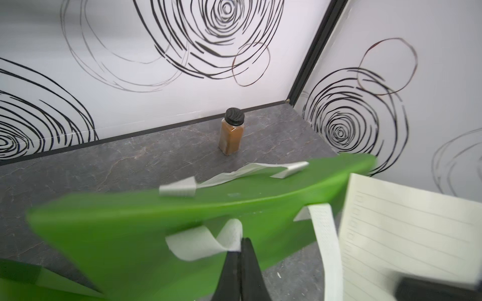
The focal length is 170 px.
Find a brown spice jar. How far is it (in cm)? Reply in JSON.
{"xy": [233, 120], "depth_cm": 35.3}
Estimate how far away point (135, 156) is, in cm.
37.5
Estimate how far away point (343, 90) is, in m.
0.506
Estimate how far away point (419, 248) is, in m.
0.107
